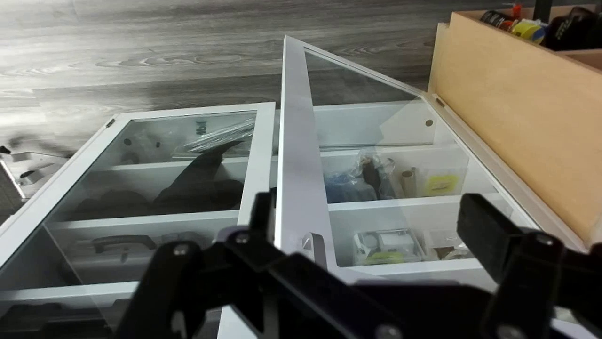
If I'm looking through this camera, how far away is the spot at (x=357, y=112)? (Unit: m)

1.372 metres

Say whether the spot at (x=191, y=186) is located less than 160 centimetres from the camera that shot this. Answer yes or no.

Yes

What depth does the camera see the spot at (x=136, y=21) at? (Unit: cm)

125.5 centimetres

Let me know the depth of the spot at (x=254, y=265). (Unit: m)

0.099 metres

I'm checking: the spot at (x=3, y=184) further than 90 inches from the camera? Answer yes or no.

No

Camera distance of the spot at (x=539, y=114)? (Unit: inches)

32.1 inches

